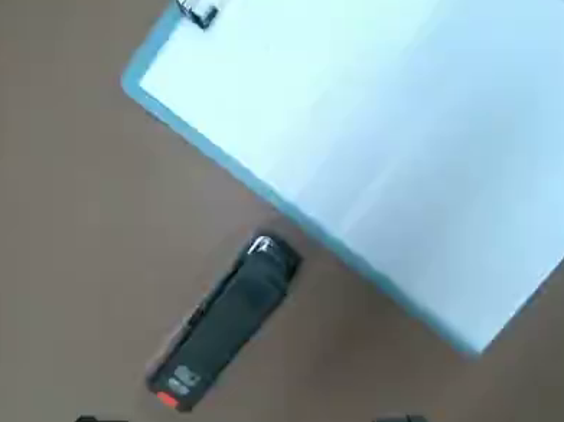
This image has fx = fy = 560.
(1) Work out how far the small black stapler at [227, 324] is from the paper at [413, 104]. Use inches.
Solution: I'd say 7in.
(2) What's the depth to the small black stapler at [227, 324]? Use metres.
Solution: 0.32m, roughly.
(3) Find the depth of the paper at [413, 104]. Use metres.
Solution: It's roughly 0.37m from the lens.
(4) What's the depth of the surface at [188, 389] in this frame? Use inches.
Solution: Its depth is about 13in.
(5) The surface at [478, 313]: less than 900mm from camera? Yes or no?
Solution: yes
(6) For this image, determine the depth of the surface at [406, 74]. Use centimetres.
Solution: Around 37cm.
